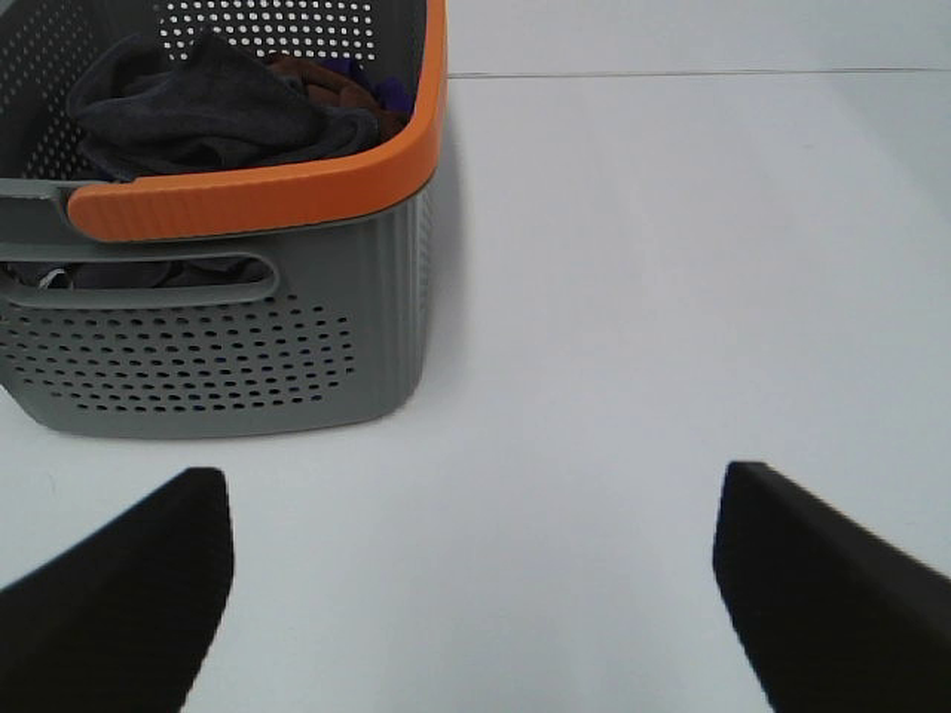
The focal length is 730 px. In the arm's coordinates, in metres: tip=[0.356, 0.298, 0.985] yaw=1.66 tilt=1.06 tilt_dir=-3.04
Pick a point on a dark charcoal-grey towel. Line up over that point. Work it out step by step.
Dark charcoal-grey towel: at (195, 112)
Where the gripper would land: below the picture
Error right in the picture ≈ -0.166 m
Error up in the picture ≈ 0.332 m
Picture right, in the arm's axes = (cos(yaw), sin(yaw)) = (cos(1.66), sin(1.66)) = (-0.089, 0.996)
Picture up, in the arm's axes = (-sin(yaw), cos(yaw)) = (-0.996, -0.089)
Move = error right * picture right + error up * picture up = -0.166 * (-0.089, 0.996) + 0.332 * (-0.996, -0.089) = (-0.316, -0.195) m
Target = tip + move = (0.356, 0.298) + (-0.316, -0.195) = (0.040, 0.103) m
Length of the move = sqrt((-0.316)^2 + (-0.195)^2) = 0.371 m
Already lined up (within 0.02 m)? 0.371 >= 0.02, so no
